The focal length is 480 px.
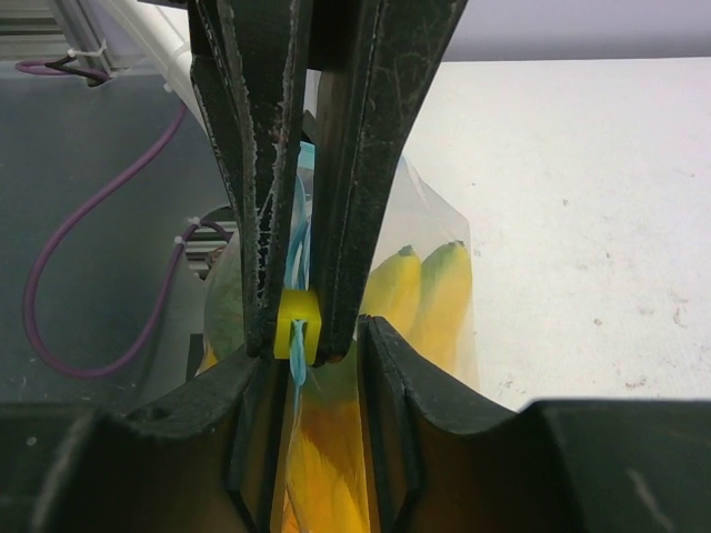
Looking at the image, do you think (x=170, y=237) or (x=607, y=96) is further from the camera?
(x=607, y=96)

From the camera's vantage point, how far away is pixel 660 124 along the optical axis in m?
0.579

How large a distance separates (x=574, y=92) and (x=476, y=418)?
0.633 meters

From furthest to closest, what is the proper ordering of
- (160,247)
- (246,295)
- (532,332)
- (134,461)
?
1. (160,247)
2. (532,332)
3. (246,295)
4. (134,461)

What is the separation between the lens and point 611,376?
1.412 ft

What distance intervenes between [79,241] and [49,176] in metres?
0.104

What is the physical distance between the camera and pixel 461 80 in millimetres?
609

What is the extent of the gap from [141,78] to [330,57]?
2.011 ft

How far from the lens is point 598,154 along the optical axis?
0.555 metres

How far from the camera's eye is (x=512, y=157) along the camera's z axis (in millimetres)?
550

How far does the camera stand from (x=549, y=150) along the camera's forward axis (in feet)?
1.824

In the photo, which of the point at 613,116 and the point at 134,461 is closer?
the point at 134,461

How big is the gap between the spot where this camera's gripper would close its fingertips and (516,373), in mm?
327

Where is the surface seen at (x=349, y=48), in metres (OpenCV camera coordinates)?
(-0.001, -0.036, 0.079)

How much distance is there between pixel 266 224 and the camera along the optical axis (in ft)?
0.268

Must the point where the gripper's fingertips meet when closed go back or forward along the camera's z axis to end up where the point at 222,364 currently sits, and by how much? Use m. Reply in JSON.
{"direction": "back", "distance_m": 0.050}

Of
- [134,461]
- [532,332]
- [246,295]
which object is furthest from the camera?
[532,332]

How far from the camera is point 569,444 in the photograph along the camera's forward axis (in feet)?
0.107

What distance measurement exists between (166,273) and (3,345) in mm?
158

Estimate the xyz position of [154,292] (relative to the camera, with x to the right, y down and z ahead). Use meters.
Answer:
(-0.193, 0.025, 0.456)

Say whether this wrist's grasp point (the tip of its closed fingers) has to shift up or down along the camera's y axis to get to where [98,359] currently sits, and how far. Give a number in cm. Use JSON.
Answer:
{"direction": "down", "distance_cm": 6.6}

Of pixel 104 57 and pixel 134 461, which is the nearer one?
pixel 134 461

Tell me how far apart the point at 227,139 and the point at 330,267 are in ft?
0.148

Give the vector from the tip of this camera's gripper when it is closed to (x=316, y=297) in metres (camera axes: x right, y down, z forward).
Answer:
(0.001, -0.012, -0.057)

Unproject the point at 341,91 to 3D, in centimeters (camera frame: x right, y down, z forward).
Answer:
(-0.2, -3.0, 8.3)

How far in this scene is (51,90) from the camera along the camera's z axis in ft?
1.933

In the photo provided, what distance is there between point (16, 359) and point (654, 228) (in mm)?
636
